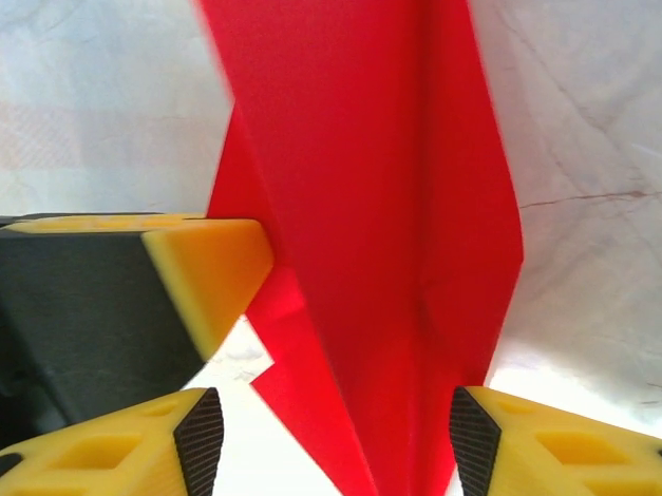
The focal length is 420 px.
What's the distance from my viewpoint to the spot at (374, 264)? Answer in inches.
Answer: It's roughly 4.1 in from the lens.
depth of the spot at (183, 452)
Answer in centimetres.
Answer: Close to 7.2 cm.
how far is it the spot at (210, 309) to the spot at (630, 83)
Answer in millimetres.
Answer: roughly 106 mm
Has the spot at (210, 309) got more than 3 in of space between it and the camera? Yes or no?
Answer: Yes.
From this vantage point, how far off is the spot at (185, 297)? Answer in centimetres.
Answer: Maybe 9.7 cm.
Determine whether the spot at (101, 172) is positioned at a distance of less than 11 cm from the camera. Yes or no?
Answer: No.
